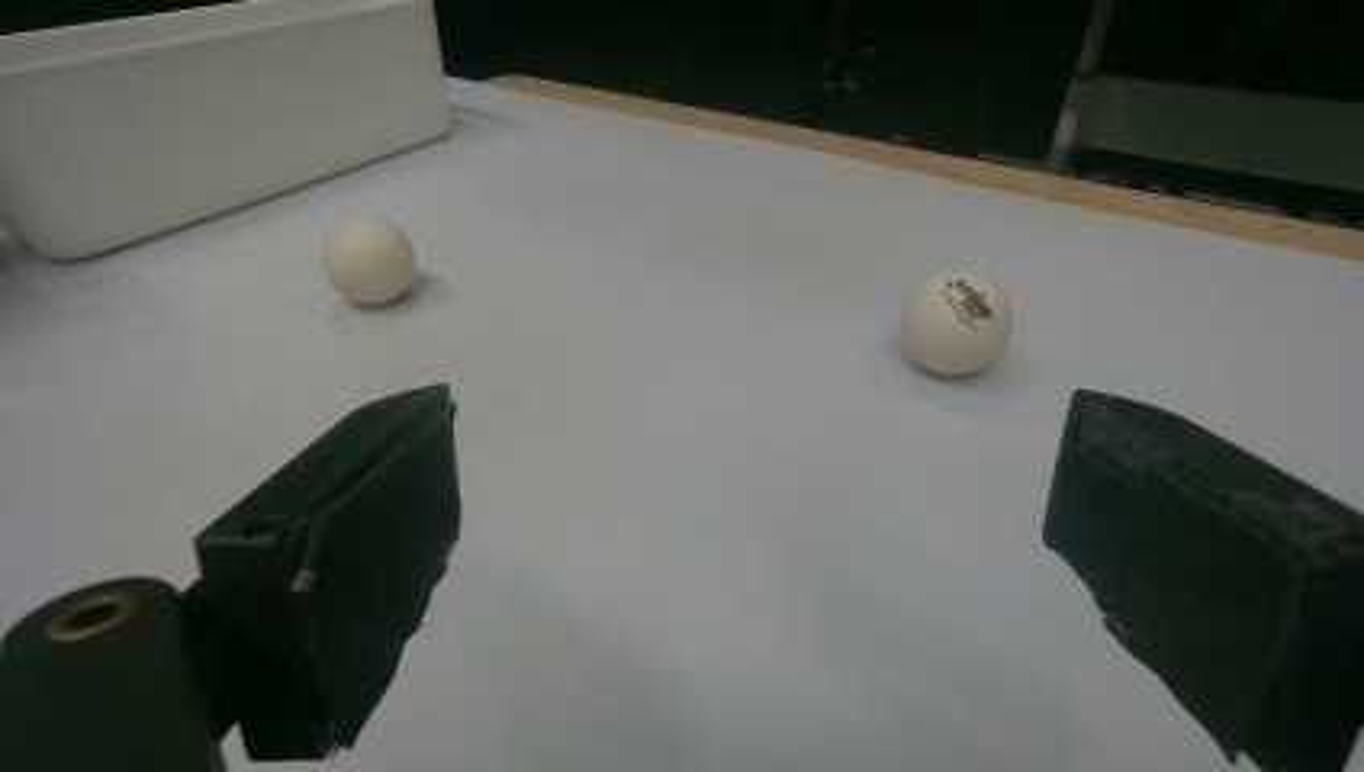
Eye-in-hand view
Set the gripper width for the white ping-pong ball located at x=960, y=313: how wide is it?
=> about 3.8 cm
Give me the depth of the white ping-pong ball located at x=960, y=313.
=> about 25.0 cm
